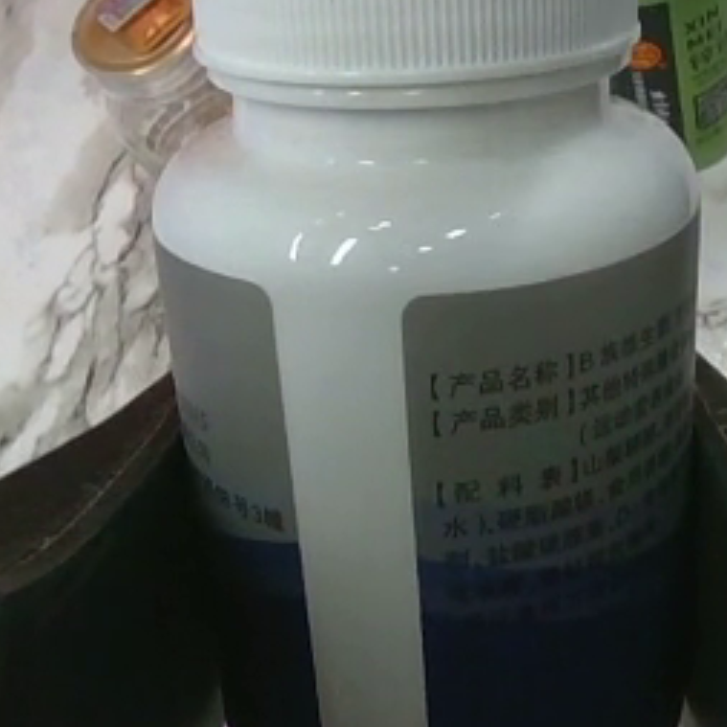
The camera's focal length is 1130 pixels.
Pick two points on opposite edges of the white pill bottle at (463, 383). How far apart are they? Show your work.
Actual size ≈ 4.5 cm
Endpoints: (176, 383), (691, 383)
Apparent size = 691 − 176 = 515 px
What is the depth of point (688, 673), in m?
0.12
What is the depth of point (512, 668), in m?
0.10
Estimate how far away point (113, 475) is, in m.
0.10
